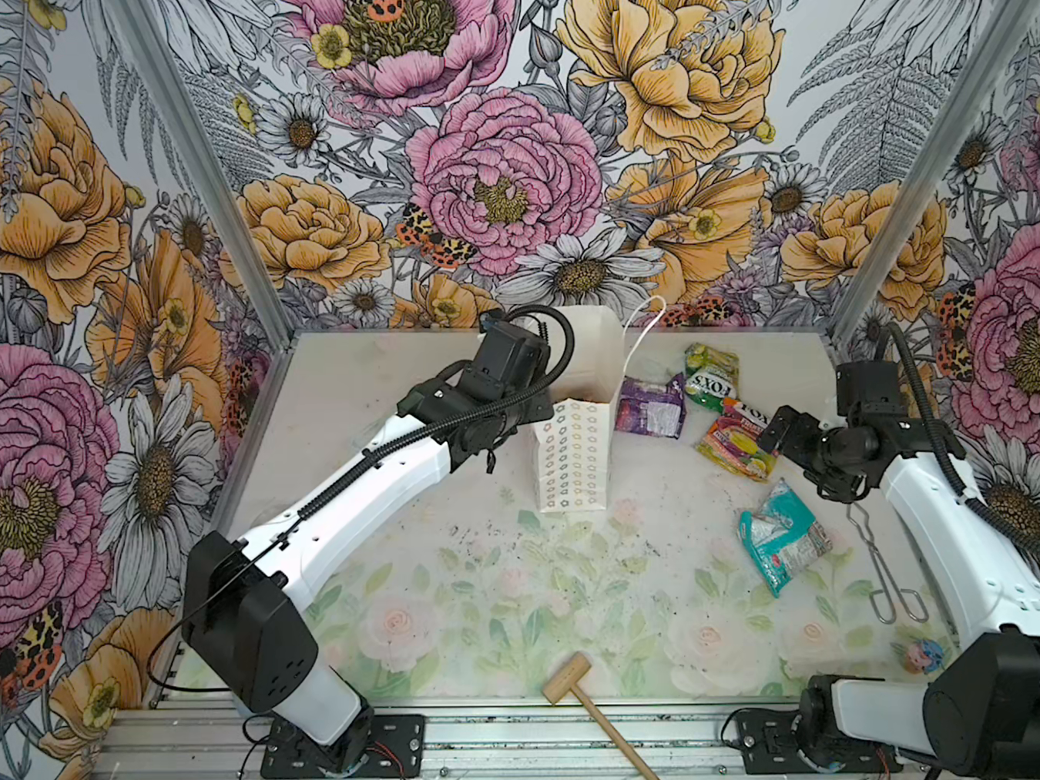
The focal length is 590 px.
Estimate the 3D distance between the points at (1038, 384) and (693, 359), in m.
0.52
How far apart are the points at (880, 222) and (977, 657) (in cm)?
88.9
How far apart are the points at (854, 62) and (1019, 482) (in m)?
0.65
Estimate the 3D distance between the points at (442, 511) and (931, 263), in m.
0.93
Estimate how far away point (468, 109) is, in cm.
91.9
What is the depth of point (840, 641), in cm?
84.1
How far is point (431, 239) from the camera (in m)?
1.10
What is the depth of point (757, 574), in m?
0.89
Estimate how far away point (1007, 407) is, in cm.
84.3
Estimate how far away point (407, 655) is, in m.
0.83
